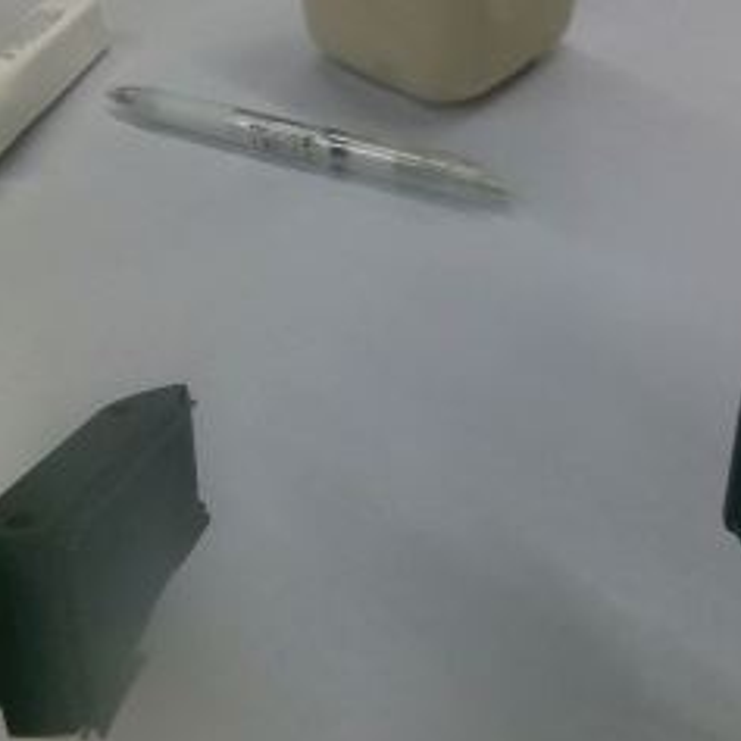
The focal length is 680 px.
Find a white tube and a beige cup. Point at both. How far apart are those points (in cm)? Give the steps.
White tube: at (7, 85), depth ≈ 21.8 cm
Beige cup: at (439, 39), depth ≈ 21.0 cm
Offset in the image plane ≈ 14.0 cm
Depth offset = 21.8 - 21.0 = 0.8 cm
Straight-line distance = sqrt(offset in the image plane^2 + depth offset^2) = sqrt(14.0^2 + 0.8^2) = 14.0 cm
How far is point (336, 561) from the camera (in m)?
0.141
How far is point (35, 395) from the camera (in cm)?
16.8
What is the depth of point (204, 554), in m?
0.143
